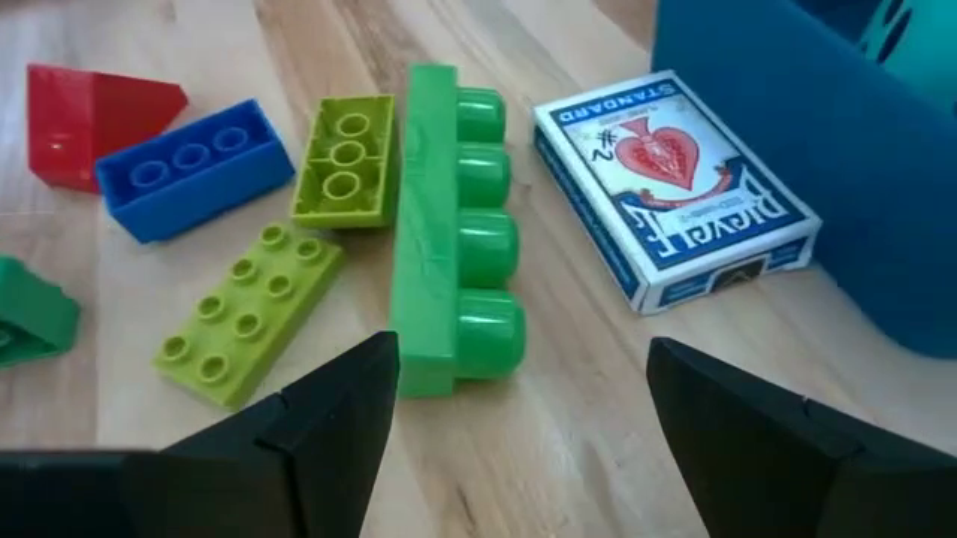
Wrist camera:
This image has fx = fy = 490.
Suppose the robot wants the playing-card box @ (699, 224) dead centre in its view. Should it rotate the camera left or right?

Right.

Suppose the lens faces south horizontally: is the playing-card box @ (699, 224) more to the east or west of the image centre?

West.

